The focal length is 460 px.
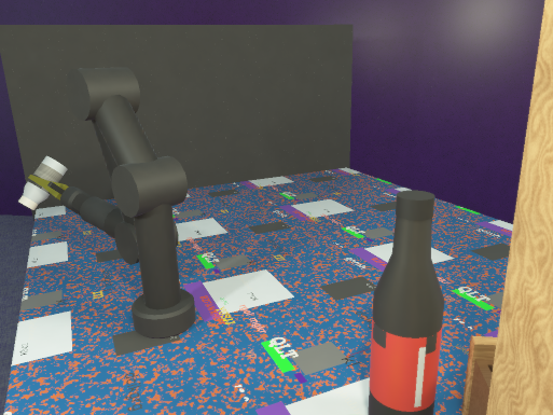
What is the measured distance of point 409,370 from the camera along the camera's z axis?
0.398m

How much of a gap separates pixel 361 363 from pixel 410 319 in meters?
0.181

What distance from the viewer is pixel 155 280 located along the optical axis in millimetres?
589

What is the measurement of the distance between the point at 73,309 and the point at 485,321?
22.86 inches

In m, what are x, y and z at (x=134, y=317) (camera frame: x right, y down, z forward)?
(-0.187, 0.145, 0.603)

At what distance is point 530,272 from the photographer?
23.6cm

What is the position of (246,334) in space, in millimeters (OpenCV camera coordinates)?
(-40, 167, 604)

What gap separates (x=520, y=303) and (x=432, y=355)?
0.169 m

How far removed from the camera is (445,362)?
54.0 centimetres

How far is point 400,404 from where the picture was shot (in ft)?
1.346

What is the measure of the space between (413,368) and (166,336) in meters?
0.328

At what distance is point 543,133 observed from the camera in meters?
0.225

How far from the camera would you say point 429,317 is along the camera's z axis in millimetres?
385

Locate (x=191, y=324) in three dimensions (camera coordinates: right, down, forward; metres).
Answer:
(-0.115, 0.158, 0.619)

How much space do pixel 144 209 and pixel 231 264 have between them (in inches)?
11.58

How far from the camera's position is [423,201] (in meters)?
0.368

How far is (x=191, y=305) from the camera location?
0.616 metres
